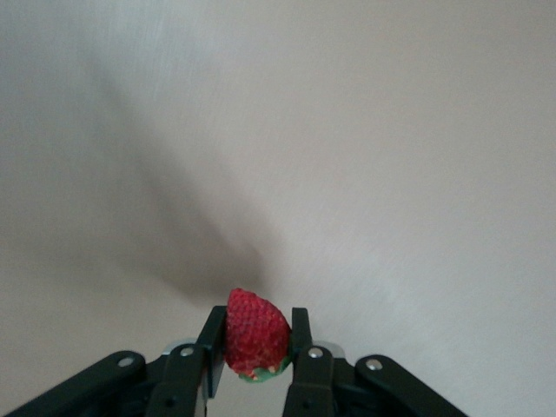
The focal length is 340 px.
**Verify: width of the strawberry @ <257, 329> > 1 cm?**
yep

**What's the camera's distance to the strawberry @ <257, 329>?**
About 13.5 cm.

